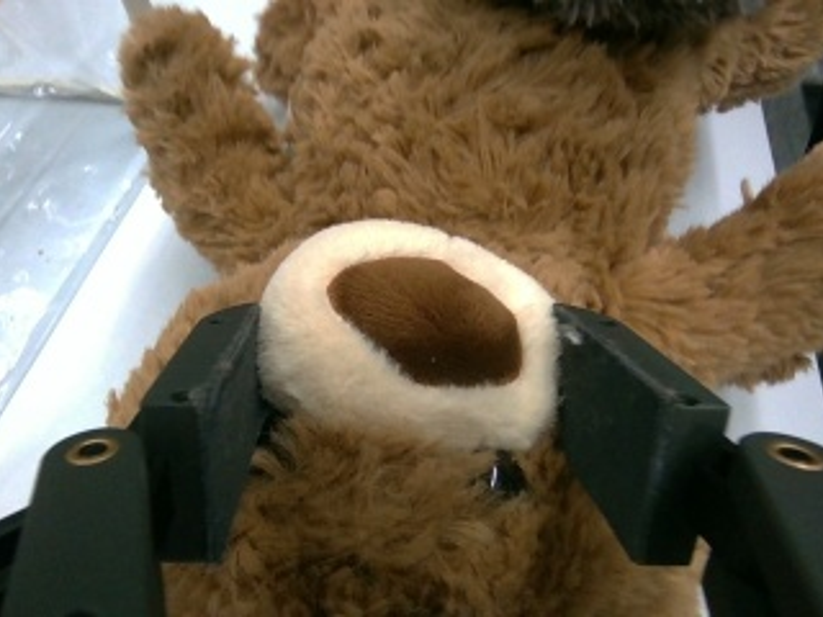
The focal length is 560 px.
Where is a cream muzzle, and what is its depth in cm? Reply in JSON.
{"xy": [410, 330], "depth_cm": 9.9}
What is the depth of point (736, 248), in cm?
13.2
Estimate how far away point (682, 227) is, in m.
0.24
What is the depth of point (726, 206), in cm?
24.8
